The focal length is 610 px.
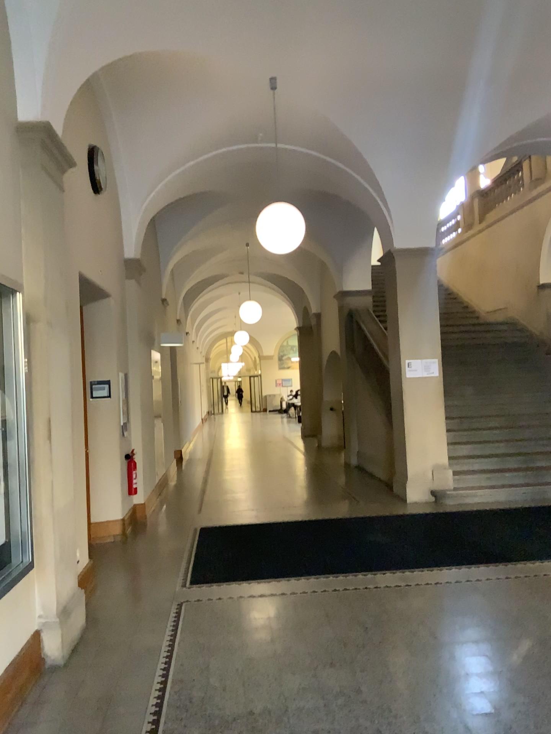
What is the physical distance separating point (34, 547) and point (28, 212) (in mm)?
1955

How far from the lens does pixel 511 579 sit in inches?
185

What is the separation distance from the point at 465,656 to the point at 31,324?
3.12 m

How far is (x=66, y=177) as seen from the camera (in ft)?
13.7

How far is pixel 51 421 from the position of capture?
373 centimetres

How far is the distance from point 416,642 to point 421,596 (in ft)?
2.57

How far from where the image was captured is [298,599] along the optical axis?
449 cm

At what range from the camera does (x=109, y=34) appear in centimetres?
431

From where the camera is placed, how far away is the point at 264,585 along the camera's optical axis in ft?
15.8

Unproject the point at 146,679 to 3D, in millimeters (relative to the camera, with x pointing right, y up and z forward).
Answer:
(-703, -1763, 3361)

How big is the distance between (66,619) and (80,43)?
3785mm

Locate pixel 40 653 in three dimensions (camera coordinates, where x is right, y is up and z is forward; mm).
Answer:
(-1354, -1707, 3539)

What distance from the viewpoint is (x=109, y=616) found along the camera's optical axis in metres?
4.30

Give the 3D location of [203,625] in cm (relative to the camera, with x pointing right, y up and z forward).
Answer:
(-47, -177, 405)

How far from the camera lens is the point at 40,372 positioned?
11.6ft

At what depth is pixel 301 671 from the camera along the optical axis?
3.37m
